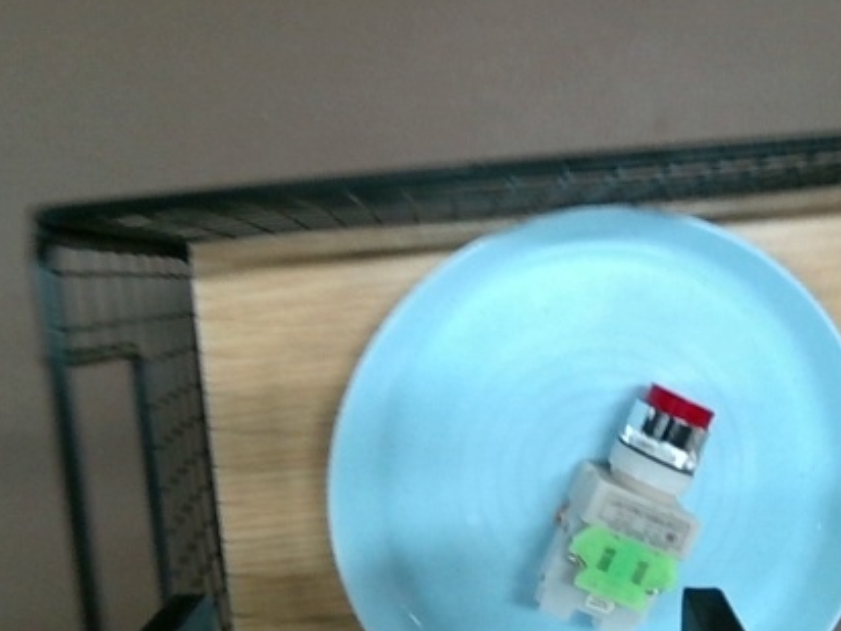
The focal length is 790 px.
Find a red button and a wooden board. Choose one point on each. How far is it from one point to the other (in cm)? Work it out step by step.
Red button: pixel (631, 525), depth: about 24.7 cm
Wooden board: pixel (272, 423), depth: about 26.6 cm
Difference across the image: about 12.1 cm
Depth difference = 26.6 - 24.7 = 1.9 cm
Straight-line distance = sqrt(difference across the image^2 + depth difference^2) = sqrt(12.1^2 + 1.9^2) = 12.2 cm
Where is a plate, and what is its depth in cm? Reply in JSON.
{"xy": [456, 484], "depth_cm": 27.2}
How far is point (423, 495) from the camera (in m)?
0.270
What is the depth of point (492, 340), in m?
0.269
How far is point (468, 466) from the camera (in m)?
0.272
